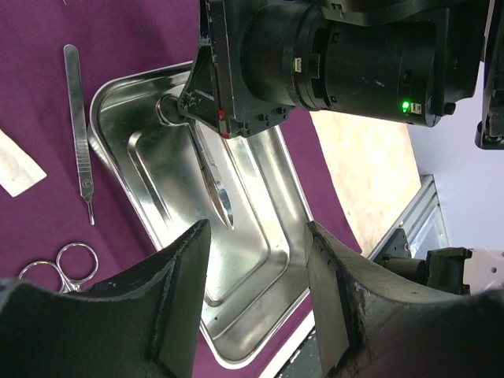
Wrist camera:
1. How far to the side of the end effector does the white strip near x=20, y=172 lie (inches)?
6.0 inches left
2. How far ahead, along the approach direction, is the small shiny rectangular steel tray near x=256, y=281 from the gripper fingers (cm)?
Around 5.3 centimetres
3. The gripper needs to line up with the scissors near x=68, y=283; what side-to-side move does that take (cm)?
13.0 centimetres left
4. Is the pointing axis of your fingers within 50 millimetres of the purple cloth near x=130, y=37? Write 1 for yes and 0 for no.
0
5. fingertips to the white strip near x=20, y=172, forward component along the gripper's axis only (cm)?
Around 5.1 centimetres
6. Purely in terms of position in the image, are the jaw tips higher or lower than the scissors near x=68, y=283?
Higher
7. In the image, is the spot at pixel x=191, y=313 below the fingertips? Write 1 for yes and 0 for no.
1
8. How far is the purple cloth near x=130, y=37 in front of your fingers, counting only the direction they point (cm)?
Around 17.2 centimetres
